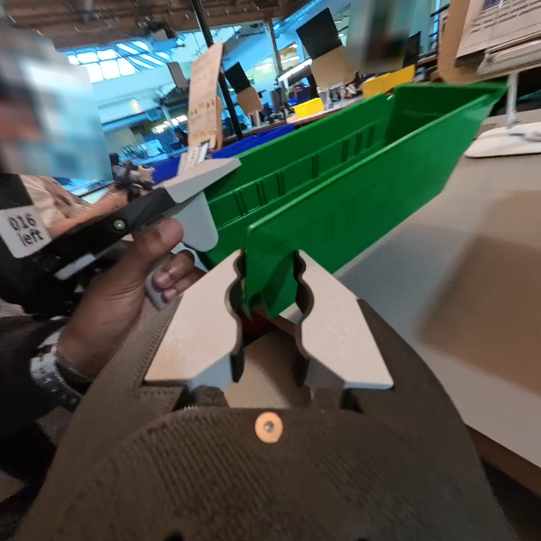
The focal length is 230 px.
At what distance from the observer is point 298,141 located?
21.6 centimetres

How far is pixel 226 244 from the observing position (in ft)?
0.718

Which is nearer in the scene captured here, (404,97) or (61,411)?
(404,97)

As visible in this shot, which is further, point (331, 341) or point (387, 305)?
point (387, 305)

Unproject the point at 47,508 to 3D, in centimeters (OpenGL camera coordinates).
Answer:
(-4.1, -4.4, -4.2)

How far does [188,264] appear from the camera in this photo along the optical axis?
20.0 centimetres

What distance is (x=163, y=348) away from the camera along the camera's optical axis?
0.072 metres

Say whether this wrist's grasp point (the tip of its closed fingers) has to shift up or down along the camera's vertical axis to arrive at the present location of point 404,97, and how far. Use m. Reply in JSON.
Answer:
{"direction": "up", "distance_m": 0.175}

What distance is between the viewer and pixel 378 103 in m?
0.247

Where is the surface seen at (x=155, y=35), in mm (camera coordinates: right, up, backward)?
(-2298, 4683, -4531)

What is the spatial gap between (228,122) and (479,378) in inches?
210.98

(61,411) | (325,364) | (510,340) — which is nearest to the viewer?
(325,364)

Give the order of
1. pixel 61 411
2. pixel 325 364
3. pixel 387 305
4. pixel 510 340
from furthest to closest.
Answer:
pixel 61 411
pixel 387 305
pixel 510 340
pixel 325 364

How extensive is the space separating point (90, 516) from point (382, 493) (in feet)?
0.167

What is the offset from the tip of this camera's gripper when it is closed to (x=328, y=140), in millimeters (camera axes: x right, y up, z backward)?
(60, 120, -82)

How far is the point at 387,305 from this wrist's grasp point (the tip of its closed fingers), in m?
0.144

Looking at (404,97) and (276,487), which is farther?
(404,97)

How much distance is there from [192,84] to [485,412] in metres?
1.590

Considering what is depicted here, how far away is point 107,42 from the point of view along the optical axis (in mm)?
4560

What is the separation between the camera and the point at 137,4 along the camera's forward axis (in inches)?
176.63

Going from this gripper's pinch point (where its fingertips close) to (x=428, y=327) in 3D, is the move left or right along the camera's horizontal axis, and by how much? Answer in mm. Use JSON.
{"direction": "right", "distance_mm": 135}

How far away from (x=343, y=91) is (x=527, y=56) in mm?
1920

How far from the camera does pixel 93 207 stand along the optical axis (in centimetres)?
72.1

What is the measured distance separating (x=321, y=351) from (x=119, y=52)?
7.285 m

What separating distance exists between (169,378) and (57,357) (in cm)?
17.3

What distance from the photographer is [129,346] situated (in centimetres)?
7.2

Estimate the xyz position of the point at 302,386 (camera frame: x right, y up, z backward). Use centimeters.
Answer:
(4.0, -14.5, -28.4)
